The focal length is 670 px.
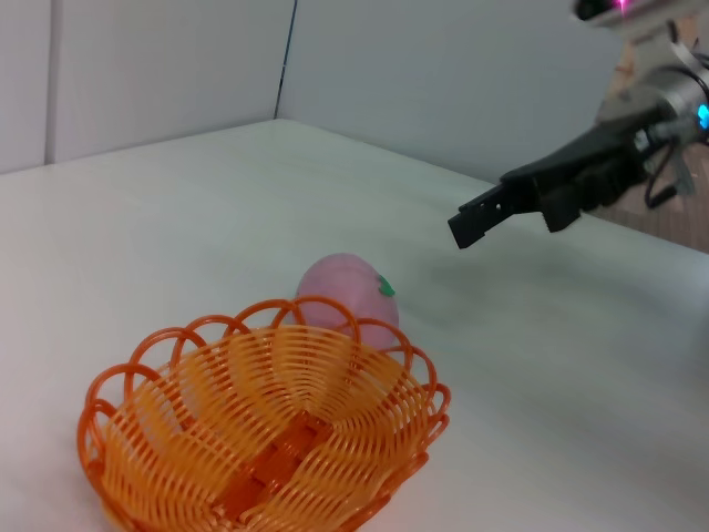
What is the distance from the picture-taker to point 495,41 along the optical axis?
767 mm

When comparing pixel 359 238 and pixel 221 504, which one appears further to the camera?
pixel 359 238

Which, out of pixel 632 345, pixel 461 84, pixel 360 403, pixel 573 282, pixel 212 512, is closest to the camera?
pixel 212 512

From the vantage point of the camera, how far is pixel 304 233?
532mm

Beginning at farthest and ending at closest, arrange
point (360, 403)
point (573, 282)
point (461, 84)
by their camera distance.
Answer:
point (461, 84)
point (573, 282)
point (360, 403)

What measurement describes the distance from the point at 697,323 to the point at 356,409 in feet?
1.159

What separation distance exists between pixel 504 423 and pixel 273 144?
47.8 centimetres

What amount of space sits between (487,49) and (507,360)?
0.474 metres

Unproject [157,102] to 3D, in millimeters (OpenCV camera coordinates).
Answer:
(-177, -156, 637)

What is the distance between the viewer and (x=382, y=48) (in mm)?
810

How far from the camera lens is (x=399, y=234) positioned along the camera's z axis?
57.8 centimetres

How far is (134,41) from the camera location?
1.896 feet

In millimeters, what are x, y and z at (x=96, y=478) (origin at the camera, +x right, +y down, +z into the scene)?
(-82, 69, 223)

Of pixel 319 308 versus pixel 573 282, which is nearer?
pixel 319 308

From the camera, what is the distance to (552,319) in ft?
1.595

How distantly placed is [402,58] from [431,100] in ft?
0.197

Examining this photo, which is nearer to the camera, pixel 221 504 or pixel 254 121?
pixel 221 504

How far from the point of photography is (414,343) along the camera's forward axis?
410 millimetres

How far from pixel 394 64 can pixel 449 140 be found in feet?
0.364

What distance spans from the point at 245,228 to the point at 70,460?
0.270 metres

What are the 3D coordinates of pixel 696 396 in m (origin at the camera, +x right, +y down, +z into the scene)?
(0.220, 0.080, 0.430)

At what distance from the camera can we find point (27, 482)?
9.94 inches

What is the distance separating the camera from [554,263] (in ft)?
1.954
